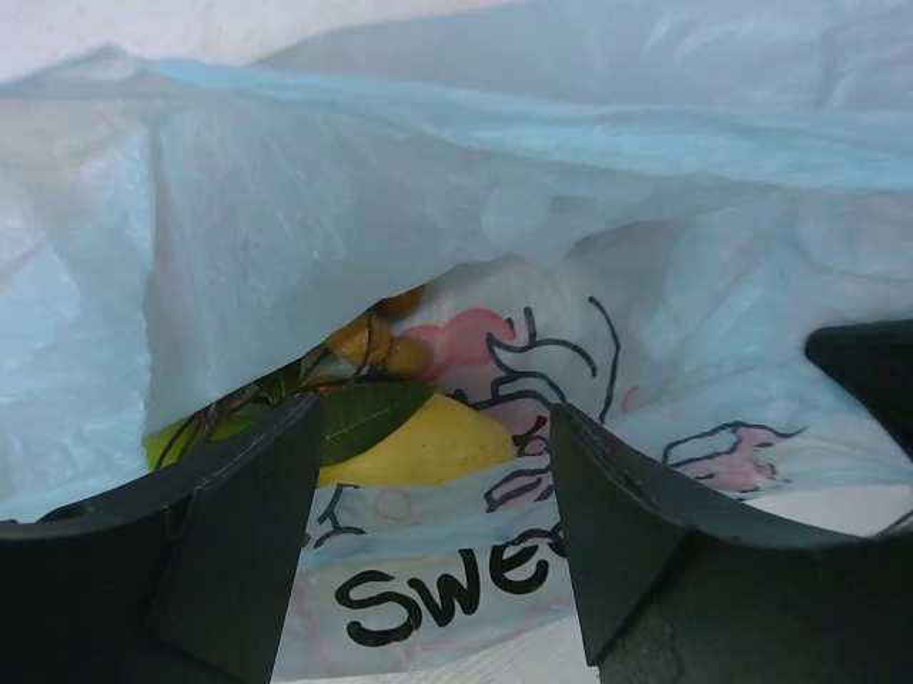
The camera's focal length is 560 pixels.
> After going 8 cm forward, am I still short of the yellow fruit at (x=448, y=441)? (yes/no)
No.
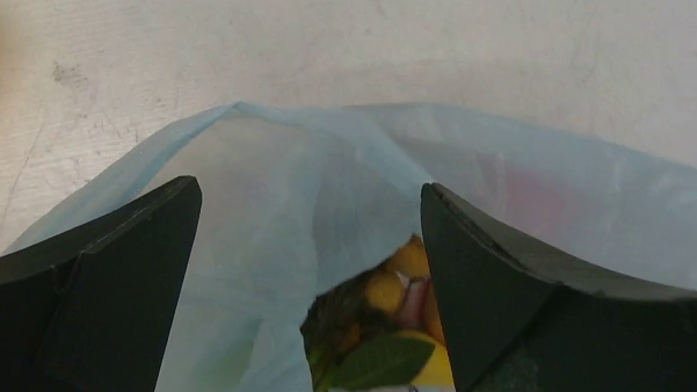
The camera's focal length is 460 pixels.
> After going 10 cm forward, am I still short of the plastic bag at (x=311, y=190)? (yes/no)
No.
